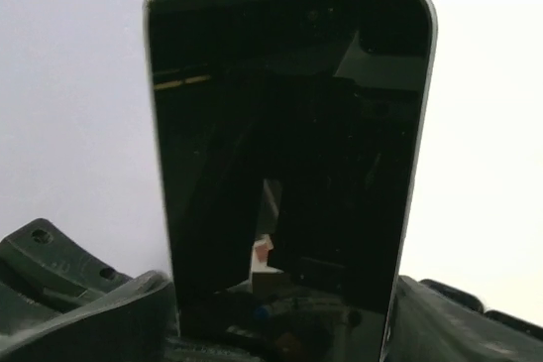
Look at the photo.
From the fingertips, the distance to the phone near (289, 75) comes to 7.1 cm.
